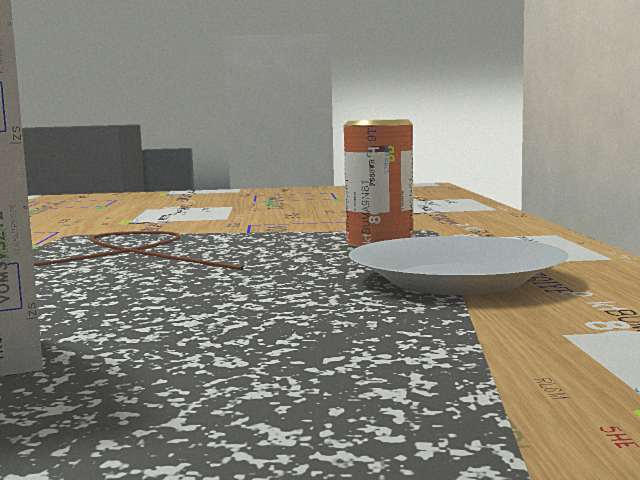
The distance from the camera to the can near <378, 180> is 72.1cm.
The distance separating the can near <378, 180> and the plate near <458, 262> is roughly 12.2cm.
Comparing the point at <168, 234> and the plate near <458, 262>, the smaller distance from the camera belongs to the plate near <458, 262>.
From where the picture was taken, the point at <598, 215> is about 110.0cm away.
